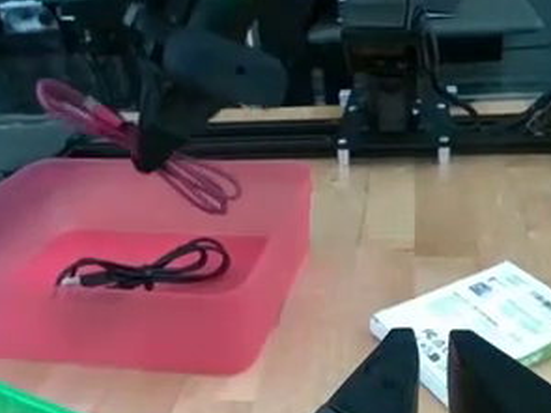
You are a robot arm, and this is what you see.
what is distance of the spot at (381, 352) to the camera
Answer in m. It's 0.093 metres away.
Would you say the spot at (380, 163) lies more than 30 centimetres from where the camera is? Yes.
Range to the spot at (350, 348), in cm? I'd say 38.4 centimetres.
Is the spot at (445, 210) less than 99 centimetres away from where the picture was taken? Yes.
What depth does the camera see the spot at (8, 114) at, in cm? Its depth is about 360.6 centimetres.
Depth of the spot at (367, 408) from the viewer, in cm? 7.3 centimetres, roughly.
